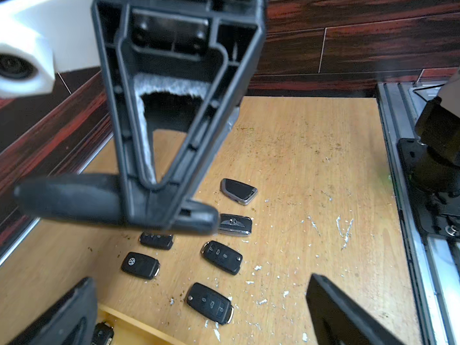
1. To centre the black key at [153, 242] in a zoomed-in view, which direction should the view window pan, right or left?
left
2. Because of the black key at [153, 242], which side of the frame is the risky lane, right or left?
left
